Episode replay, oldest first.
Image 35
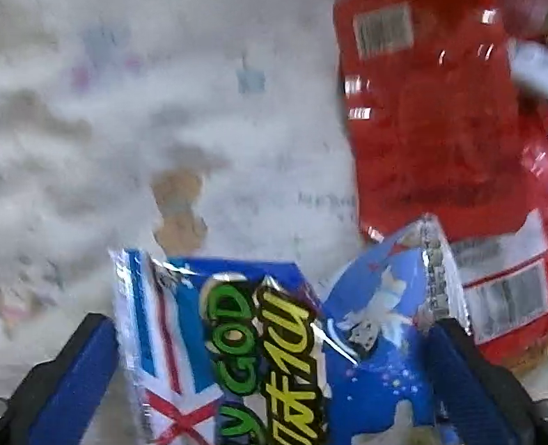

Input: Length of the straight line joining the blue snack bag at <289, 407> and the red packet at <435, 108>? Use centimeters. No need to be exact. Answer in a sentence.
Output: I get 10 centimeters.
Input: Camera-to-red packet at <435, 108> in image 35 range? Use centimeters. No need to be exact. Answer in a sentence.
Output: The red packet at <435, 108> in image 35 sits about 13 centimeters away.
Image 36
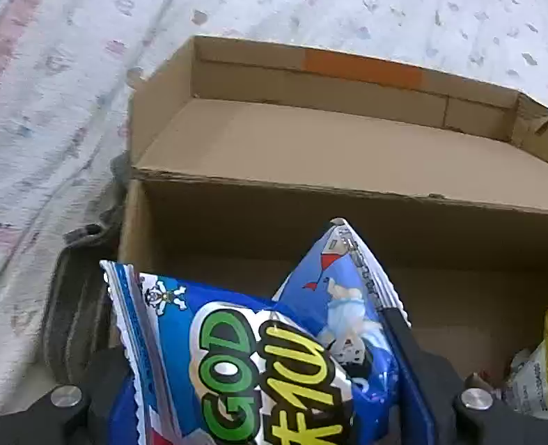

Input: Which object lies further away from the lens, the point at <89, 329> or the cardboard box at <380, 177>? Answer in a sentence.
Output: That would be the point at <89, 329>.
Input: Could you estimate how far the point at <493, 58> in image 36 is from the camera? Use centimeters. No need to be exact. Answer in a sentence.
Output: I'd estimate 49 centimeters.
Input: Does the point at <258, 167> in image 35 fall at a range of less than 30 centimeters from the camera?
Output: yes
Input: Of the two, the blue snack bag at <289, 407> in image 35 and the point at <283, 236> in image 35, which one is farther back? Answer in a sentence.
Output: The point at <283, 236> in image 35 is further away.
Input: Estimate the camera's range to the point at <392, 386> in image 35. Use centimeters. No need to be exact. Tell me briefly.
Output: Roughly 9 centimeters from the viewpoint.
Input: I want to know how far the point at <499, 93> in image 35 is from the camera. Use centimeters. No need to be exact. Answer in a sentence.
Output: The depth is 12 centimeters.
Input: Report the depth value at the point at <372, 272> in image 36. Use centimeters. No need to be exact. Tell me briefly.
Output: 12 centimeters from the camera.
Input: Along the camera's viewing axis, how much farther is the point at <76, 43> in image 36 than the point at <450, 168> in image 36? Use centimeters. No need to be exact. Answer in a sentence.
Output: That's about 13 centimeters.
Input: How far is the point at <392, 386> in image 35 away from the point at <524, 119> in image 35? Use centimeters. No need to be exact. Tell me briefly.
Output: 10 centimeters
